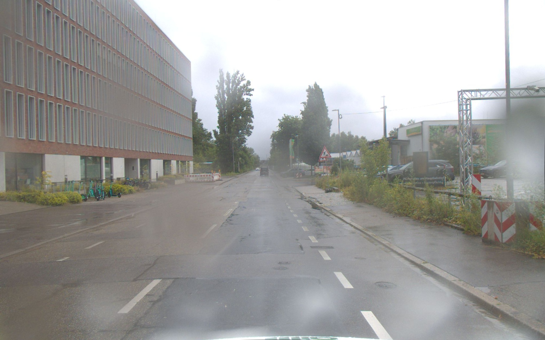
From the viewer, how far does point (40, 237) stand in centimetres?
1255

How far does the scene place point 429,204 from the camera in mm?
13581

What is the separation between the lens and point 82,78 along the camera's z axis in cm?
4110

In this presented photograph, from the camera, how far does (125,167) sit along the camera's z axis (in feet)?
183

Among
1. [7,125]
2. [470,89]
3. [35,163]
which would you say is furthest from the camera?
[35,163]

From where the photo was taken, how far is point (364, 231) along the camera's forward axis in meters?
12.2

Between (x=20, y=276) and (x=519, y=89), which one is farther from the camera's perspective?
(x=519, y=89)

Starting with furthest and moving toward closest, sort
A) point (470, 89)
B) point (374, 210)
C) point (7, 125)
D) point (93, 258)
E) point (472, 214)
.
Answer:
point (7, 125) → point (374, 210) → point (470, 89) → point (472, 214) → point (93, 258)

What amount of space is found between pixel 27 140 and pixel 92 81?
1245 cm

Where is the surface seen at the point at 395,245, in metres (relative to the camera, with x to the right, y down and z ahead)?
(2.52, 1.59, 9.75)

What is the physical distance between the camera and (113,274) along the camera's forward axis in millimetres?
7183

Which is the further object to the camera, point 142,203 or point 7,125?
point 7,125

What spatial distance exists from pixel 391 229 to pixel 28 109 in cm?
2940

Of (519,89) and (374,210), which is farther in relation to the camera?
(374,210)

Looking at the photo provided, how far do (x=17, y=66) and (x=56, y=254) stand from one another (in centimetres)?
2587

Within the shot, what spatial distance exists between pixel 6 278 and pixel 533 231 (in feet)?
30.9

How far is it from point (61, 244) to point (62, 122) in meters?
28.9

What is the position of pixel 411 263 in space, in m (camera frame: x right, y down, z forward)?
(2.34, 1.60, 7.96)

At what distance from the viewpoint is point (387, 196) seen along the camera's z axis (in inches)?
678

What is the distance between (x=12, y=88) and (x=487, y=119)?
6638cm

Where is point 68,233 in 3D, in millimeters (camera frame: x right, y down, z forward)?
(-6141, 1856, 13501)

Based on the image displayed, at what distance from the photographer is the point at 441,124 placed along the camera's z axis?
238 ft

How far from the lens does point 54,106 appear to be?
35863 mm
